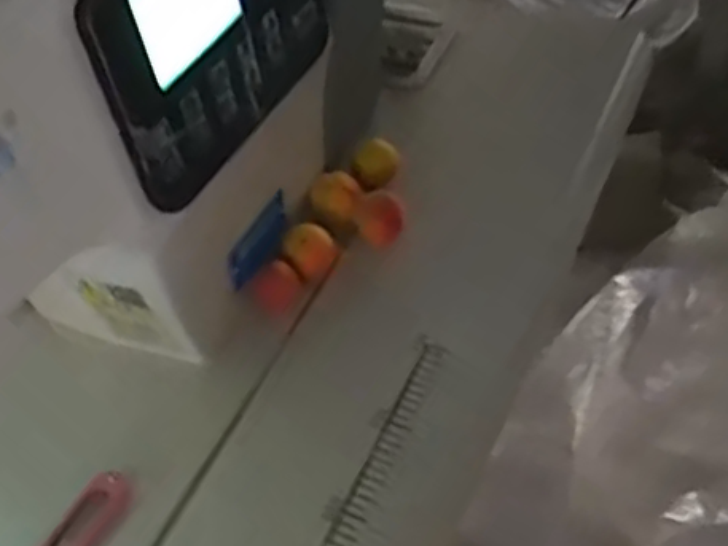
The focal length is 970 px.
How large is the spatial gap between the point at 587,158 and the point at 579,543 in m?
0.316

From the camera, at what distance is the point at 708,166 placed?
1162mm

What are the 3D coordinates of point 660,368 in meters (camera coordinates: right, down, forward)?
(0.264, 0.085, 0.882)

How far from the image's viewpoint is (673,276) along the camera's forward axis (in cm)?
94.1

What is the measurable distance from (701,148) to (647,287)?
0.348m

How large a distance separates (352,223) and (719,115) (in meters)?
0.801

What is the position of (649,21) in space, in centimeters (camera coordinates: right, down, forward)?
(43.6, -38.6, 151.7)

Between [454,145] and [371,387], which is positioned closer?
[371,387]

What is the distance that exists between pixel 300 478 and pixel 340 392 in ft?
0.172

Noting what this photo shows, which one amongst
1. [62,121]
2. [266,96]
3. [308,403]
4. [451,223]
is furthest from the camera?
[451,223]

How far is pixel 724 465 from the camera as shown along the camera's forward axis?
0.790 meters

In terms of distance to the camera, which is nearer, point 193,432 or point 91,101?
point 91,101

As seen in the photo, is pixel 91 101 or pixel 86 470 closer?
pixel 91 101

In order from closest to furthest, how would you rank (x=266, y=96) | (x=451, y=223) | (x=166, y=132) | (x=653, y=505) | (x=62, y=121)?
(x=62, y=121)
(x=166, y=132)
(x=266, y=96)
(x=653, y=505)
(x=451, y=223)

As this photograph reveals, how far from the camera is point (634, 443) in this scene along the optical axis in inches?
32.11

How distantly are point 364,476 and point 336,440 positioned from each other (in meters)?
0.045

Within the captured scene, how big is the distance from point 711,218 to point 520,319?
9.25 inches

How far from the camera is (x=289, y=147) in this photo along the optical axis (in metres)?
0.514

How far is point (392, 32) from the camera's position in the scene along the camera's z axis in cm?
65.5

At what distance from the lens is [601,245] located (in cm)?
121.0

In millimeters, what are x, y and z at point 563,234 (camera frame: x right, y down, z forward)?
(185, -36, 918)

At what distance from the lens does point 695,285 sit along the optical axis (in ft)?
3.054

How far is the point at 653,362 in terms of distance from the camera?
2.905ft
